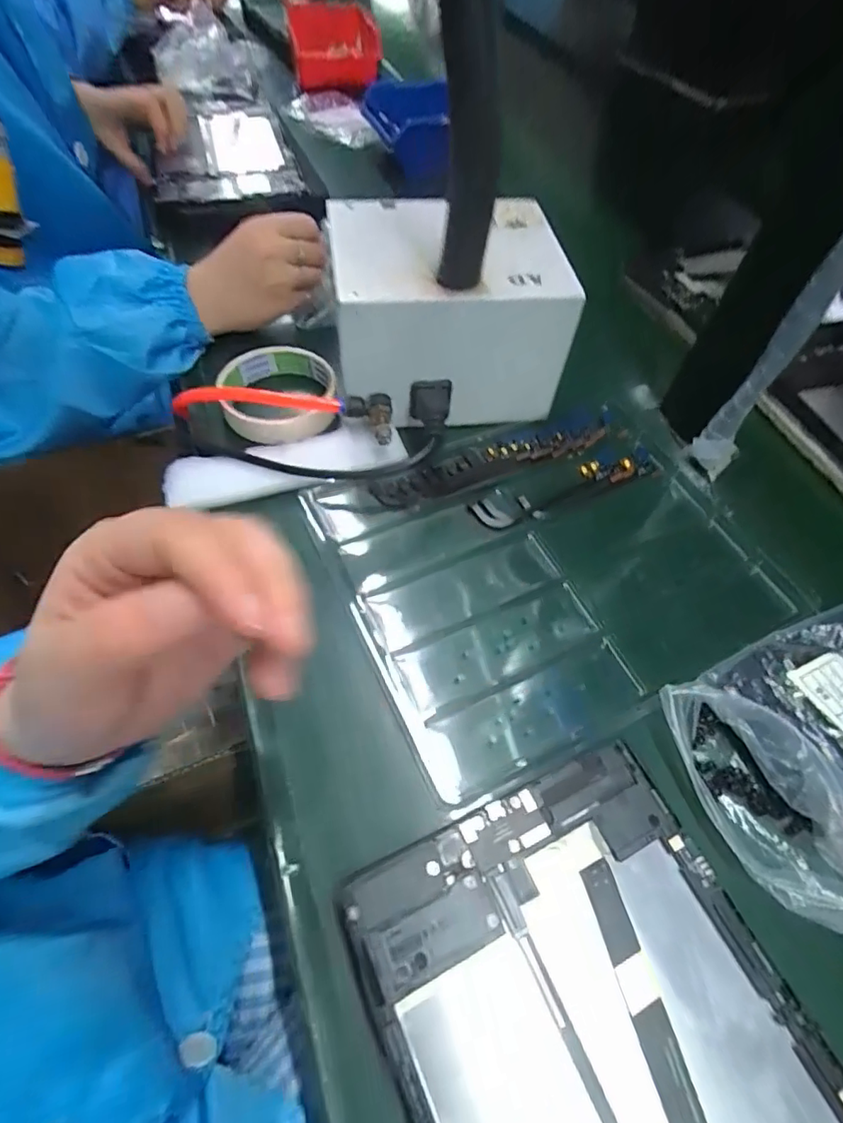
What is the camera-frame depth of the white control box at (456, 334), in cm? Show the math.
Edges: (335, 304), (585, 304)
Real size parallel to the image plane ≈ 18.4 cm
Size in the image = 585 - 335 = 250 px
Focal length ≈ 540 px
Depth = focal length · real size / size in the image = 540 · 18.4 / 250 = 39.7 cm
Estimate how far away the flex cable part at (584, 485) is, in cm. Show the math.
Edges: (474, 518), (652, 458)
Real size parallel to the image plane ≈ 13.4 cm
Size in the image = √((652 - 474)² + (518 - 458)²) = 188 px
Depth = focal length · real size / size in the image = 540 · 13.4 / 188 = 38.5 cm
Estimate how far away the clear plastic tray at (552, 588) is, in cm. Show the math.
Edges: (375, 672), (718, 502)
Real size parallel to the image plane ≈ 24.7 cm
Size in the image = √((718 - 375)² + (672 - 502)²) = 383 px
Depth = focal length · real size / size in the image = 540 · 24.7 / 383 = 34.8 cm
